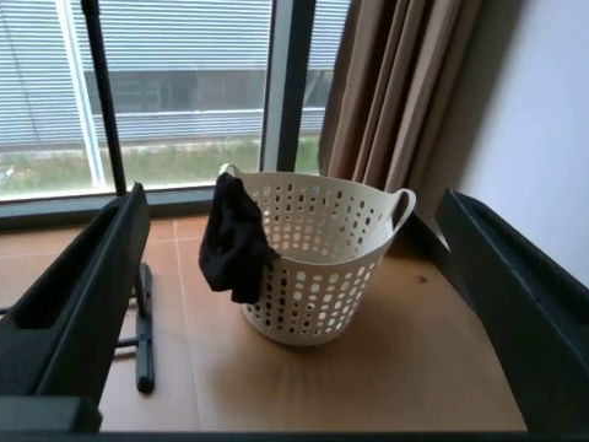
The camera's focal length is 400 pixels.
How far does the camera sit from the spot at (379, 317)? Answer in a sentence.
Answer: That's 1.18 meters.
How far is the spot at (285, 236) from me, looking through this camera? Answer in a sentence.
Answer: The depth is 1.27 meters.
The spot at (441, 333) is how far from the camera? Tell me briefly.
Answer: Depth: 1.14 meters.
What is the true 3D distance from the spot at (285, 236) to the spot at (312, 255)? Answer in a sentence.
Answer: They're about 0.12 meters apart.
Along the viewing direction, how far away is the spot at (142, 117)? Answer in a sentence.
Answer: It's about 1.34 meters away.
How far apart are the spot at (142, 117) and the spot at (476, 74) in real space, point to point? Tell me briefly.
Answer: Just about 1.08 meters.
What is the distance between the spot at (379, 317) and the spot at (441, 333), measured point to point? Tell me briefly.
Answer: Looks like 0.17 meters.
